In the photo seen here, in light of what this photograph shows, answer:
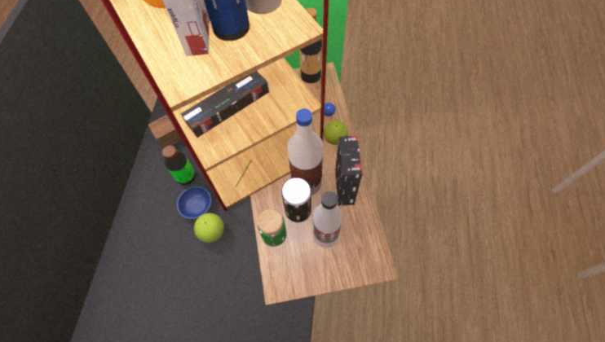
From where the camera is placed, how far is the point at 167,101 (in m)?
0.580

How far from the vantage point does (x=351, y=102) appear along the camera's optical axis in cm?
204.9

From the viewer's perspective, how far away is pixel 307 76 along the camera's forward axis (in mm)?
1098

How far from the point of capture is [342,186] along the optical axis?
85.1 cm

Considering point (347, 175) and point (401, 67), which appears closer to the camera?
point (347, 175)

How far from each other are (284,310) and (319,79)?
0.642 metres

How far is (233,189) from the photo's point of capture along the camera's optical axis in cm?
96.9

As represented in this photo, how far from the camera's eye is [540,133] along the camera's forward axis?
1.936m

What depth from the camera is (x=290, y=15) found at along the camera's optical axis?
652mm

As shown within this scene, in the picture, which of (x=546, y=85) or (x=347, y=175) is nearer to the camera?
(x=347, y=175)

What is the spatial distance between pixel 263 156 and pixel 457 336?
1.119 meters

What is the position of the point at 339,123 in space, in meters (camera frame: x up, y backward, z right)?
(0.123, -0.994, 0.095)

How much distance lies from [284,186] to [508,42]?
1.964 m

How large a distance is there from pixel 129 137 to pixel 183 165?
0.457 meters

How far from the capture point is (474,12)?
7.590ft

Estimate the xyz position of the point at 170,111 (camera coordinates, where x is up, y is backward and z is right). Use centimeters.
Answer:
(8.9, -57.6, -19.9)

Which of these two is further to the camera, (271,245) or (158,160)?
(158,160)
